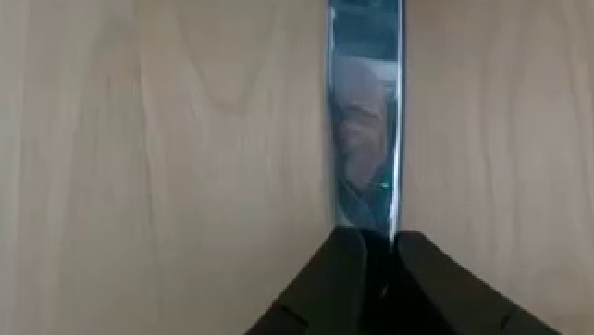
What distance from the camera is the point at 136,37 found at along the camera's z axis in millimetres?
111

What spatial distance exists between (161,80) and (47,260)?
0.04 meters

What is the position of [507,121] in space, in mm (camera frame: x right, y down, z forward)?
(39, -9, 110)

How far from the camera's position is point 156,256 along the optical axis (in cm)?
10.8

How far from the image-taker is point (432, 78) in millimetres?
110

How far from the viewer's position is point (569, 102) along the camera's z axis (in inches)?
4.33

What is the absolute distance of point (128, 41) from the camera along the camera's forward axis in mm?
111

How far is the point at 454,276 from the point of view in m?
0.08

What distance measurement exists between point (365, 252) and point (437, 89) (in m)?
0.04

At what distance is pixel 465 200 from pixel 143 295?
0.196ft

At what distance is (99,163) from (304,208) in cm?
3.8

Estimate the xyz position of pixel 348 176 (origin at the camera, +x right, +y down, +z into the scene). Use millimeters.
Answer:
(9, 2, 107)

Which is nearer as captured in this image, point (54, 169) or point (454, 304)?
point (454, 304)

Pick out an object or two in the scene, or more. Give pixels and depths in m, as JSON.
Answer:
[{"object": "knife", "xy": [361, 102], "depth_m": 0.108}]

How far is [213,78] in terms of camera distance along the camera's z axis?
0.363ft

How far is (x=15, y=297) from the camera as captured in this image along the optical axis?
10.7 centimetres

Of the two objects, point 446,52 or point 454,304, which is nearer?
point 454,304
